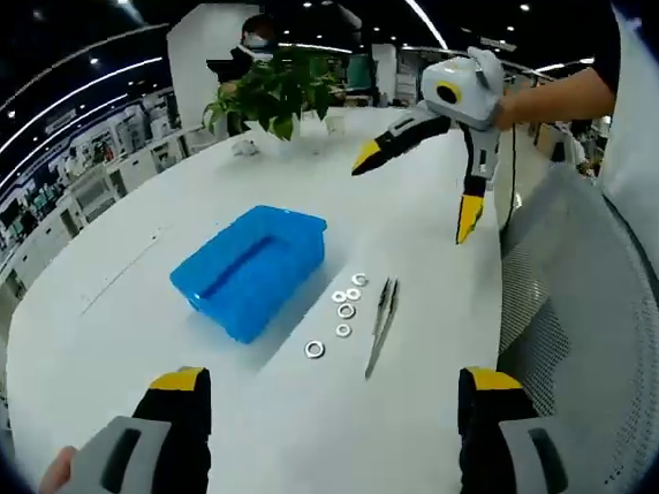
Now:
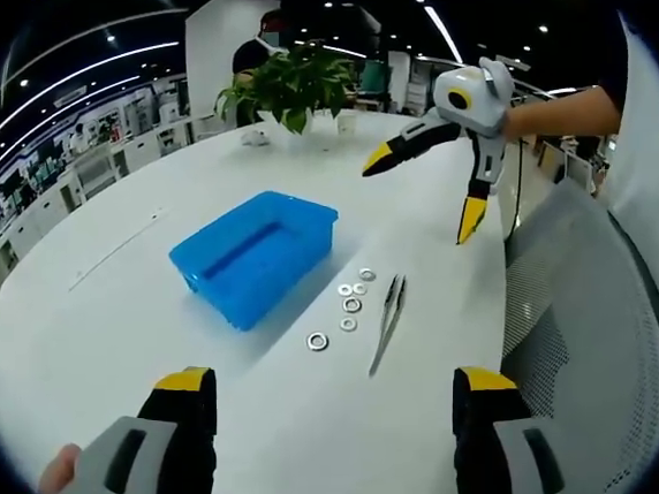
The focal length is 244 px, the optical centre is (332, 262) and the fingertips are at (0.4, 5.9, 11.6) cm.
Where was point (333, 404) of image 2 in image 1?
[331, 410]
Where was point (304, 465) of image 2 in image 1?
[304, 470]
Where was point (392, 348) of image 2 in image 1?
[386, 350]
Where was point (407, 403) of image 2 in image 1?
[402, 406]
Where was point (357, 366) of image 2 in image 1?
[353, 371]
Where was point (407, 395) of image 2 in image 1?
[402, 398]
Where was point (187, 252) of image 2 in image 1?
[186, 273]
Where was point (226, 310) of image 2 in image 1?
[227, 325]
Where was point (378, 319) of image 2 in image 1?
[372, 323]
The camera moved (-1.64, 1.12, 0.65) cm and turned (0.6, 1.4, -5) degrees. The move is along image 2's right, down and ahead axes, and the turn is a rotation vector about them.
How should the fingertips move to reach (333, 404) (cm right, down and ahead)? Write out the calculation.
Match in image 1: (331, 410)
Lens distortion: too large to triangulate
Depth ~ 16.9 cm
Right of the camera ~ 0.1 cm
Down from the camera ~ 11.3 cm
Offset = (right, down, depth) - fingertips = (0.1, 11.3, 16.9) - (0.4, 5.9, 11.6) = (-0.3, 5.4, 5.3) cm
Between the fingers? no
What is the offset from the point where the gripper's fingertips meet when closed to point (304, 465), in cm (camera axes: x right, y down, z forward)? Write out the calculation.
Match in image 1: (304, 470)
Lens distortion: too large to triangulate
Depth ~ 12.9 cm
Right of the camera ~ -2.0 cm
Down from the camera ~ 14.7 cm
Offset = (right, down, depth) - fingertips = (-2.0, 14.7, 12.9) - (0.4, 5.9, 11.6) = (-2.4, 8.8, 1.3) cm
Between the fingers? no
